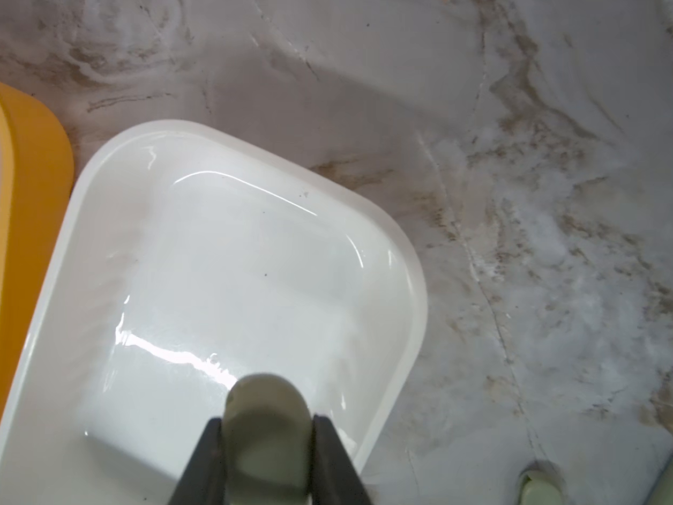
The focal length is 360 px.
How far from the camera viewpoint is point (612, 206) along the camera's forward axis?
229 mm

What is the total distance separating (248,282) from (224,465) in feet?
0.461

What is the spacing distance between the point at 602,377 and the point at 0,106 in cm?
34.0

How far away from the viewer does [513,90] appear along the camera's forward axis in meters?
0.214

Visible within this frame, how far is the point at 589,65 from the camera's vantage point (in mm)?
215

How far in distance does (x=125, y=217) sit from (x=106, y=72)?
0.087 meters

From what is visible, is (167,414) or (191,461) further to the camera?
(167,414)

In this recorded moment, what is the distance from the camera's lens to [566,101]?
0.713 feet

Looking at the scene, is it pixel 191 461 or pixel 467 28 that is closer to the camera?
pixel 191 461

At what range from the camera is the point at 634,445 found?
0.833 ft

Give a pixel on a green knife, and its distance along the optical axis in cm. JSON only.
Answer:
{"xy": [267, 398], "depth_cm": 8.4}

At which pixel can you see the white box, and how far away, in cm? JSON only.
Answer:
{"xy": [414, 301], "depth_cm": 15.9}

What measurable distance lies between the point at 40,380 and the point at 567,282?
290 millimetres

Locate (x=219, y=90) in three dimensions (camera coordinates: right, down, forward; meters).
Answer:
(-0.069, -0.089, 0.199)

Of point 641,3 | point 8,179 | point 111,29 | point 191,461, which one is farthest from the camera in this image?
point 641,3

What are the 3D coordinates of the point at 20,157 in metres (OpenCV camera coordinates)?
(-0.144, -0.040, 0.138)

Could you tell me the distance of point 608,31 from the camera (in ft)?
0.699

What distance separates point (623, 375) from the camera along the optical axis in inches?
9.69

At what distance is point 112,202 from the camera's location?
16.2 cm
